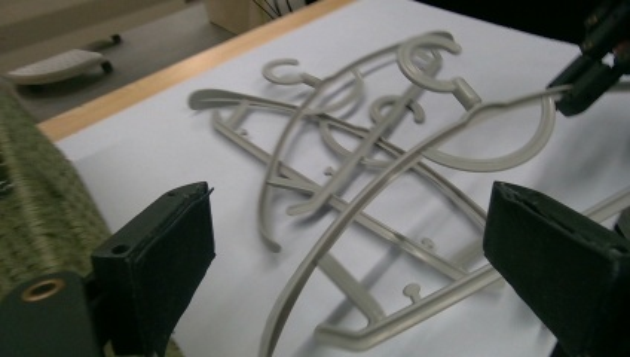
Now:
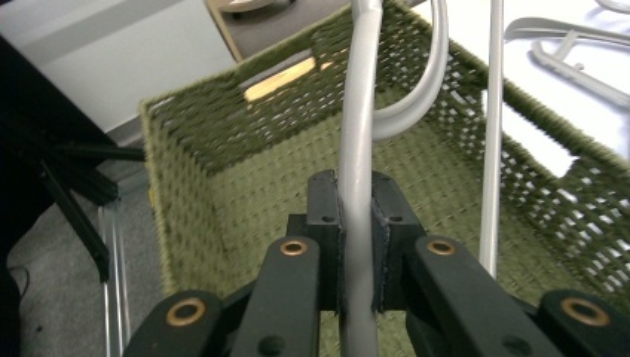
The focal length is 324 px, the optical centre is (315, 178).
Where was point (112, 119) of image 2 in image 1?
out of view
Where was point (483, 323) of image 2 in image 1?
on the gripper
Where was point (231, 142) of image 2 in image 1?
out of view
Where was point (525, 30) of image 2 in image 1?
[208, 100]
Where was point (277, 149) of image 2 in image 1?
out of view
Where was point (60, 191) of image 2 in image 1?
out of view
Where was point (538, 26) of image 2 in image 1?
[218, 96]
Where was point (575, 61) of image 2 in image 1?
[243, 128]
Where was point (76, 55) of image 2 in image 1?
out of view
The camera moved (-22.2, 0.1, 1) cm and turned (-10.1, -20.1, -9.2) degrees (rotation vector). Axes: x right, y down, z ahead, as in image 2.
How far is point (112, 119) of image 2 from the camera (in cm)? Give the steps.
Same point in image 1: out of view, so can't triangulate
Depth by eye ~ 131.2 cm
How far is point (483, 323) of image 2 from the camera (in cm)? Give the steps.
Same point in image 1: it moves with the camera, so can't triangulate
Depth by eye ~ 5.2 cm
